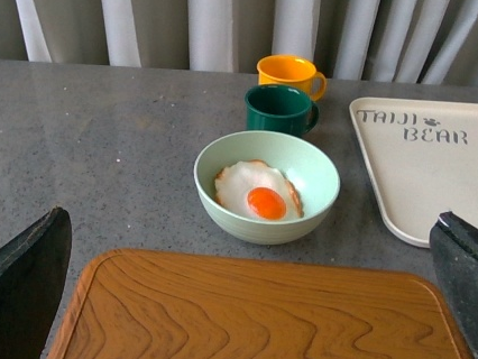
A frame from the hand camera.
* **shift to point the jaws at the wooden cutting board located at <164, 322>:** Left 3.9 centimeters, down 20.9 centimeters.
